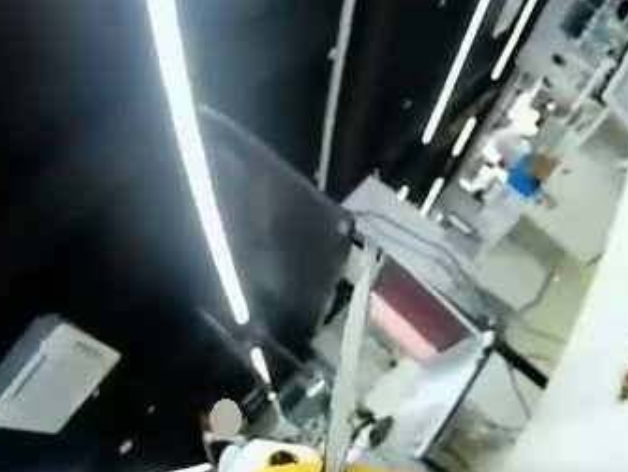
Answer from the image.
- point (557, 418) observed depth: 1.5 ft
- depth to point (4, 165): 5.4 ft
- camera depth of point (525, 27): 14.2 ft
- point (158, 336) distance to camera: 11.9 ft
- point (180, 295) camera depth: 11.7 ft
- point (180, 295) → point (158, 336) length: 1.7 ft
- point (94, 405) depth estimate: 10.8 ft
